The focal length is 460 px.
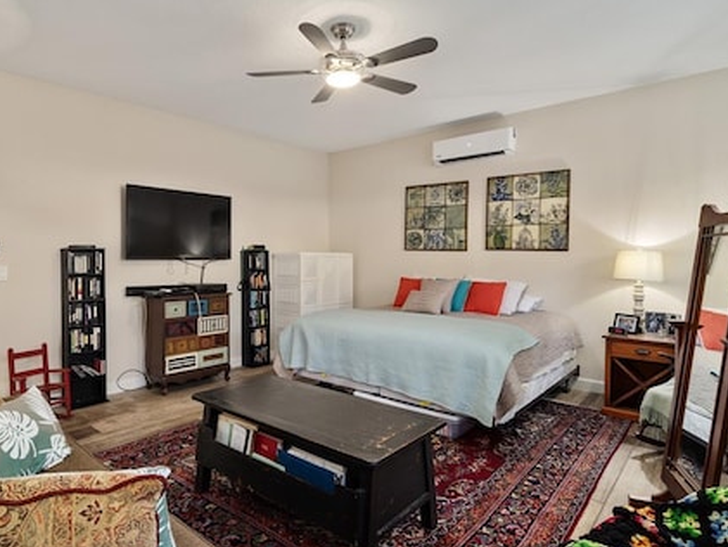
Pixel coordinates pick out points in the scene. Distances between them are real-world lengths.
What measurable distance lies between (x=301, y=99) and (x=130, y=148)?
161 centimetres

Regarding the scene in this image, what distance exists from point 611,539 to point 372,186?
4869mm

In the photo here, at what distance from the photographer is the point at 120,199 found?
382 centimetres

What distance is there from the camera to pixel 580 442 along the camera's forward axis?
3162 mm

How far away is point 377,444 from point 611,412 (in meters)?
2.64

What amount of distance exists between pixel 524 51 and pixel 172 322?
11.3 ft

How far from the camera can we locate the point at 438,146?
496 centimetres

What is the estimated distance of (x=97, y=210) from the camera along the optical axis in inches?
144

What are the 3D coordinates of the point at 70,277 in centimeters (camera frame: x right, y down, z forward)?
(-240, 3, 340)

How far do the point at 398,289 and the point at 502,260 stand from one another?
112cm

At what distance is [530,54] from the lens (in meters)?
3.31

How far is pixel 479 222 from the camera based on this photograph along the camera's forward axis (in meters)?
5.00

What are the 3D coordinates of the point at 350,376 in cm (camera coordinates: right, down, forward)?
(-14, 79, 353)

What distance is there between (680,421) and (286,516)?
203 cm

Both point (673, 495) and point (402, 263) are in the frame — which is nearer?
point (673, 495)

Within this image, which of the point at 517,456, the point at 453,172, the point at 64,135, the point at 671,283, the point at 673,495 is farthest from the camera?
the point at 453,172

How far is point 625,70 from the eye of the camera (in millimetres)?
3720

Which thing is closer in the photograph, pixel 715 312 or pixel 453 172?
pixel 715 312

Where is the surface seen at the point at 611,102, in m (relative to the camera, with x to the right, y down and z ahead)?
(2.07, -1.47, 4.28)

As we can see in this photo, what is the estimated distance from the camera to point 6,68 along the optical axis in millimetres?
3003

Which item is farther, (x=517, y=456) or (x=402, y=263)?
(x=402, y=263)

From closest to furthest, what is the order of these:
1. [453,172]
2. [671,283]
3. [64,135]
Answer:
[64,135] → [671,283] → [453,172]

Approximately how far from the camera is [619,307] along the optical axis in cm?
429
